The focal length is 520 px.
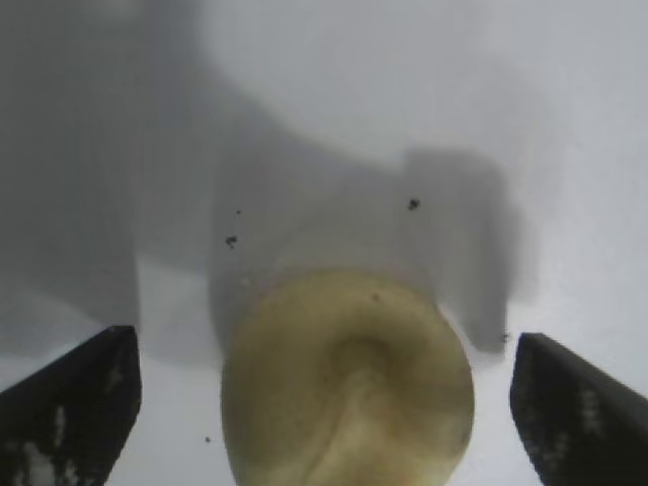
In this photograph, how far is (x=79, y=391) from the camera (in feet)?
0.308

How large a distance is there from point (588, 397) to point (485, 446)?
0.056 meters

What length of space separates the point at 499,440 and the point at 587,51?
0.101m

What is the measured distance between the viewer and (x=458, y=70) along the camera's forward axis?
123 millimetres

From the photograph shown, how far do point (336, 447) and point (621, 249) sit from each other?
0.277 feet

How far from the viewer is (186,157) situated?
127 millimetres

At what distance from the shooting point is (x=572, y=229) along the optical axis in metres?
0.130

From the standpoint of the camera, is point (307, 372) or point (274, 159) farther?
point (274, 159)

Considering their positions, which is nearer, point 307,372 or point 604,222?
point 307,372

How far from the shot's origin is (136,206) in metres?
0.129

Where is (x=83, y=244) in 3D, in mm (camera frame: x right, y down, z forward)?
(-61, 3, 131)

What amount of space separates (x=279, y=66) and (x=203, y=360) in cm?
7.7

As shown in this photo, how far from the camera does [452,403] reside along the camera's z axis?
0.108 metres

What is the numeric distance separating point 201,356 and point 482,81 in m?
0.098

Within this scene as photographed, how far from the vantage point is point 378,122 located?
12.5 cm

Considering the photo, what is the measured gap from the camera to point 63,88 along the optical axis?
0.409ft

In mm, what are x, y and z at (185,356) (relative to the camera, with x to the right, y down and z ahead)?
(-37, 33, 136)

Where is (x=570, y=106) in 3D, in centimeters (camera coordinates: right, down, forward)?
(5.8, -3.0, 12.5)

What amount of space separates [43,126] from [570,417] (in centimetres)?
13.2

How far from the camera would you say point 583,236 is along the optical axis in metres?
0.130
